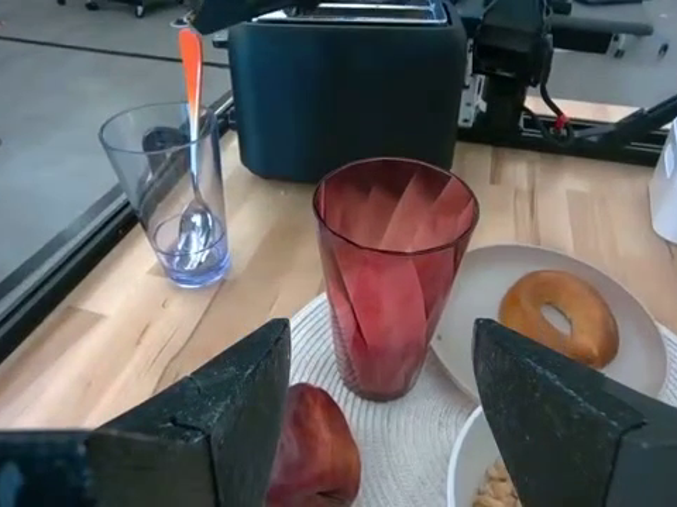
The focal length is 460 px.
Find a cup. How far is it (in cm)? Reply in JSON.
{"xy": [392, 275], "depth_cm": 23.1}
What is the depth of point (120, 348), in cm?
36.8
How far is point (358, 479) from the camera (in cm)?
25.9
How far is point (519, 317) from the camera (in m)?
0.37
